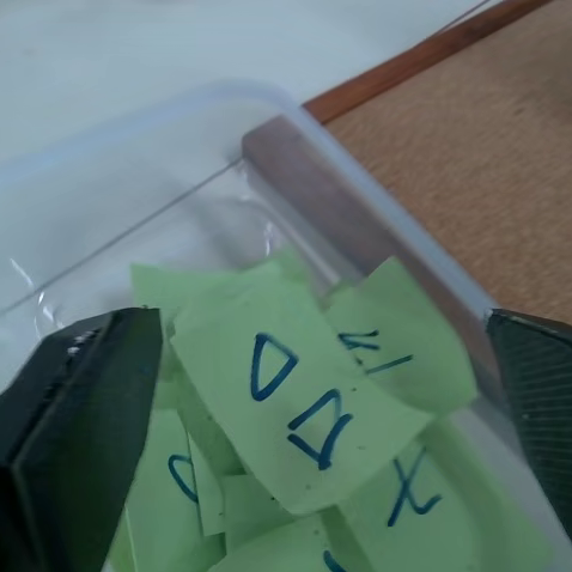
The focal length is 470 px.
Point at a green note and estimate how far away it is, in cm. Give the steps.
Position in the image: (309, 424)
Endpoints: (217, 316), (369, 475)
Size in the image = √((369 − 217)² + (475 − 316)²) = 220 px
Physical size ≈ 7.2 cm
Depth = focal length × physical size ÷ size in the image = 470 × 7.2 ÷ 220 = 15.4 cm
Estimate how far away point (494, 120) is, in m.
0.252
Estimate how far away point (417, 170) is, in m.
0.233
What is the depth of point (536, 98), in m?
0.261
